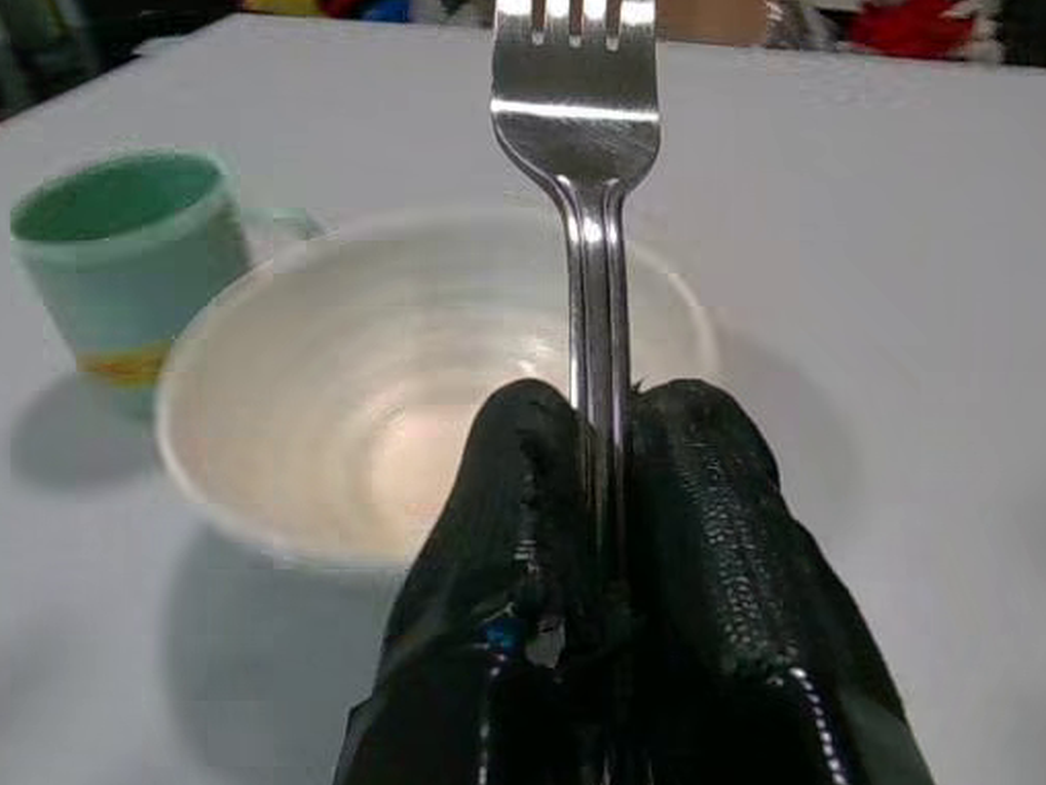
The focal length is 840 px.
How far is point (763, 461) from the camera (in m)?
0.079
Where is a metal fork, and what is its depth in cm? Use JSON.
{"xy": [574, 101], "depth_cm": 12.1}
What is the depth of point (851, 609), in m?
0.064
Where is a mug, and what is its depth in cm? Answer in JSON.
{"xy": [132, 241], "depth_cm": 27.4}
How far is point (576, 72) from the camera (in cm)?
12.2
